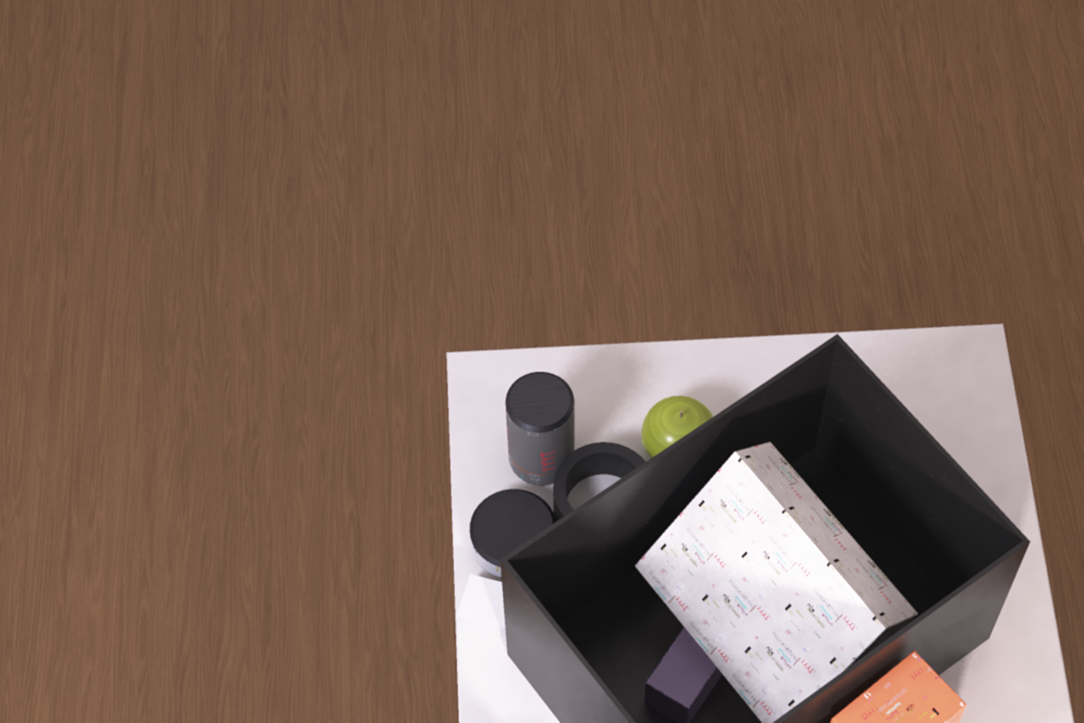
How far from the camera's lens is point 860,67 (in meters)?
3.318

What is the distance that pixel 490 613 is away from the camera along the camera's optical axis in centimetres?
209.6

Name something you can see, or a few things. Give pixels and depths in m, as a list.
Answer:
- box [771, 583]: 1.959 m

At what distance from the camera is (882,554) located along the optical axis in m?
2.142

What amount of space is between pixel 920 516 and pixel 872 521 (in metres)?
0.094

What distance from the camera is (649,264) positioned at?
315.1 cm

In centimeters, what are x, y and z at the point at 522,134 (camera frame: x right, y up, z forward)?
(-3.0, 33.8, 326.6)

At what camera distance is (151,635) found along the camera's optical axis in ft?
9.454

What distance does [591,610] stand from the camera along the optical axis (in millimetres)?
2117

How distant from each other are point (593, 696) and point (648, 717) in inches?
7.35

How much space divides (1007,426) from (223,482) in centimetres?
119.4

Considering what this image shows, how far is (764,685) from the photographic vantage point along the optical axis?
1.976m

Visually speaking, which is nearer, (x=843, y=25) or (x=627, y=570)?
(x=627, y=570)

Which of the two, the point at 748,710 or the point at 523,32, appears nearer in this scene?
the point at 748,710

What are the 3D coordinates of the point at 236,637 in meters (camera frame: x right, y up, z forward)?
(-0.399, -0.362, 2.878)

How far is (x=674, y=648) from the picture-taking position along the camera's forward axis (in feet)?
6.698

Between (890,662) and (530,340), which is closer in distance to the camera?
(890,662)

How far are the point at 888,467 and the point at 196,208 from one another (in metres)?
1.447
